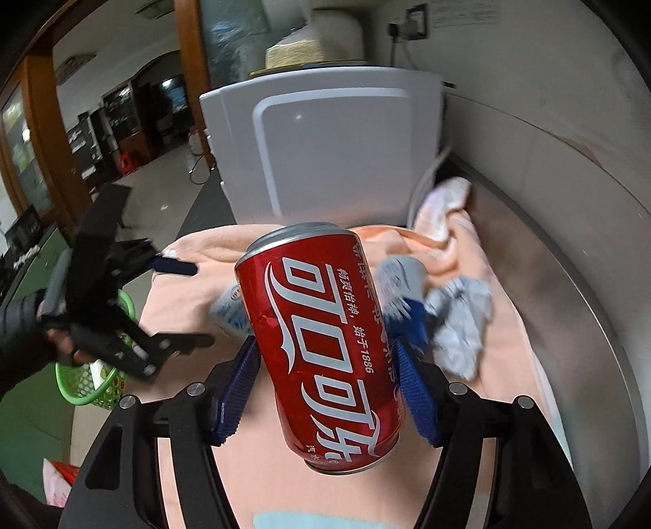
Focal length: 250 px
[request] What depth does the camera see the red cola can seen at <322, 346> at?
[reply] It's about 8.8 cm away.
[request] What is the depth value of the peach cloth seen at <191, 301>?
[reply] The peach cloth seen at <191, 301> sits about 31.5 cm away.
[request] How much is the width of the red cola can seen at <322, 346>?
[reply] I'd put it at 5.1 cm.
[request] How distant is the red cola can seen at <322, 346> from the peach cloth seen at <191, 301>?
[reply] approx 29.3 cm
